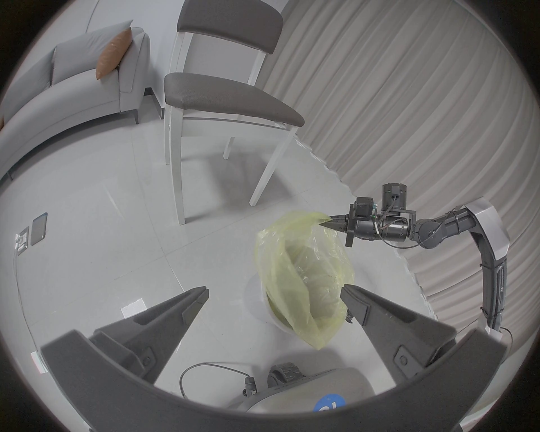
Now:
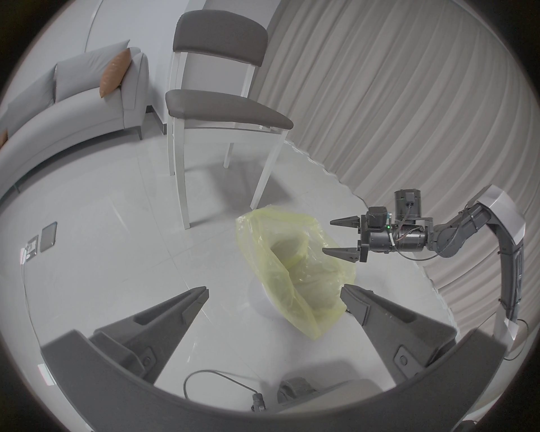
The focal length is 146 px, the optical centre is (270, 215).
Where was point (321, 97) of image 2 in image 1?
[329, 91]
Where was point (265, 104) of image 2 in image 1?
[271, 94]
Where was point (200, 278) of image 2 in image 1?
[195, 277]
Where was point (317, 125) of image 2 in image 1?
[323, 121]
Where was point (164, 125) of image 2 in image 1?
[162, 109]
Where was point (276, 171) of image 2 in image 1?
[279, 167]
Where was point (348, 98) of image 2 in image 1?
[358, 96]
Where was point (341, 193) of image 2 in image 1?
[341, 192]
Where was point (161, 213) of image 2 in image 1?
[155, 206]
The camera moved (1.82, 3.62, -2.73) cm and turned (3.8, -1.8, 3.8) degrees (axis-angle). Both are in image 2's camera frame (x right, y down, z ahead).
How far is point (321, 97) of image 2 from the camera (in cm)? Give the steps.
Match in image 1: (329, 91)
Lens distortion: too large to triangulate
Depth by eye: about 115.1 cm
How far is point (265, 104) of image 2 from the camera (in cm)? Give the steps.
Match in image 1: (271, 94)
Lens distortion: too large to triangulate
Depth by eye: about 158.5 cm
